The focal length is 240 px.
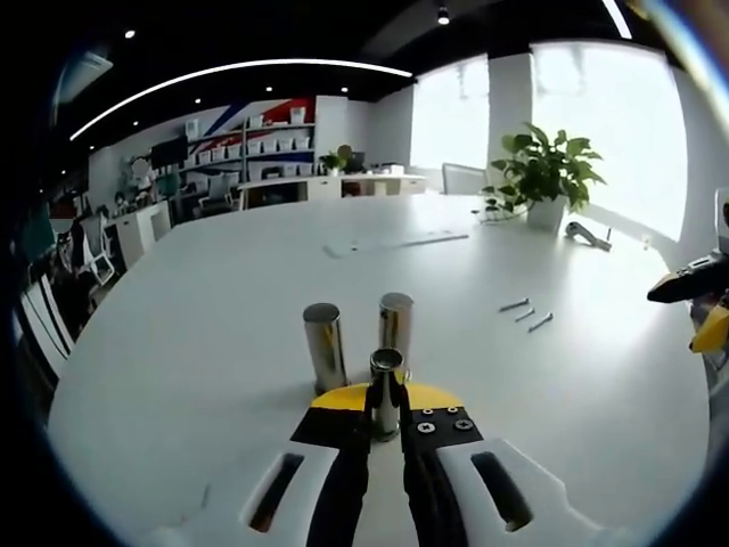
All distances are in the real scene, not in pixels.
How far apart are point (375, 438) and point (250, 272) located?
11.18 inches

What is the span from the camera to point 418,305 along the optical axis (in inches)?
9.94

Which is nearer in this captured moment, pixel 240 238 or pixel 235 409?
pixel 235 409

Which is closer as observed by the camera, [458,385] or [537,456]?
[537,456]

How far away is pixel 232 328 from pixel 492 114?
3.219 meters

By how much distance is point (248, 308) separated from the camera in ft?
0.766

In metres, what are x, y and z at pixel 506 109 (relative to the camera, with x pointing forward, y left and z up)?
(2.008, -1.458, 1.963)

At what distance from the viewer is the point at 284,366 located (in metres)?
0.168

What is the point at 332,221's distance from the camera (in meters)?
0.567

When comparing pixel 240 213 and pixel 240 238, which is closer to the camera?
pixel 240 238

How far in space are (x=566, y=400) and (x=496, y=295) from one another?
0.162 metres

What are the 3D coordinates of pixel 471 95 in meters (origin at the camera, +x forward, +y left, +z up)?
(2.492, -1.273, 2.588)

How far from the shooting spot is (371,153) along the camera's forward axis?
5.167 metres

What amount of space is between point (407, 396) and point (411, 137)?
4.657 m

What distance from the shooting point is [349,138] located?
4.731 meters

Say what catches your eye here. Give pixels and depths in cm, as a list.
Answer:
- potted plant [547, 171]: 56.0 cm

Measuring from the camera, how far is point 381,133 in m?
4.701

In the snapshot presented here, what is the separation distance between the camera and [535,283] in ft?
1.005
